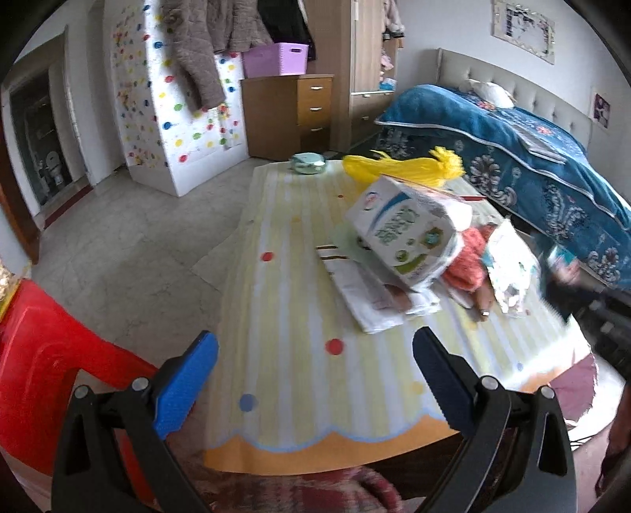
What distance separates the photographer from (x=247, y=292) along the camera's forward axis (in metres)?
0.22

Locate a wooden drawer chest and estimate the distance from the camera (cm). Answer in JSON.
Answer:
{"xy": [292, 110], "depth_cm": 109.7}

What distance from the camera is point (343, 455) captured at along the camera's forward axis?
0.399ft

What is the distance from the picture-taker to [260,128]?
126.8 cm

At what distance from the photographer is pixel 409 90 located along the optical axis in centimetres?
45.3

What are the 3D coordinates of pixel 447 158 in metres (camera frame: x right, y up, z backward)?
(0.154, 0.125, -0.231)

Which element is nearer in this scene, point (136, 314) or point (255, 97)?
point (136, 314)

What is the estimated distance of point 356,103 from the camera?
1.30 m

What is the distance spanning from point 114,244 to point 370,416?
1291 millimetres

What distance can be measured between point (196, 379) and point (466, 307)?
8.86 inches

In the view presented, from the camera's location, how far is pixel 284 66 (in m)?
0.96

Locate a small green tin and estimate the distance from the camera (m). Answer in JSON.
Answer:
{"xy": [307, 163], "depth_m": 0.375}

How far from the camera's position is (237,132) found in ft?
4.18

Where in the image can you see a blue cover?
[524,158]

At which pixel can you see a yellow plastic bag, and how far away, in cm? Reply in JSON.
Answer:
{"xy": [398, 167], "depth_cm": 26.0}

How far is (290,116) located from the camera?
3.702ft

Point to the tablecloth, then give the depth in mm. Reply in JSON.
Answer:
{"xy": [295, 315], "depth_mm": 198}

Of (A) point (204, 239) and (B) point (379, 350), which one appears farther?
(A) point (204, 239)

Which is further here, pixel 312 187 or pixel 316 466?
pixel 312 187

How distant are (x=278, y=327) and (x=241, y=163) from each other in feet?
4.86

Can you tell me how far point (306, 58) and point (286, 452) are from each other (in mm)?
1625

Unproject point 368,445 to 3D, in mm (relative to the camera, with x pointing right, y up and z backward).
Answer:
(36, -118, -126)

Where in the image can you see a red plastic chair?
(43, 367)
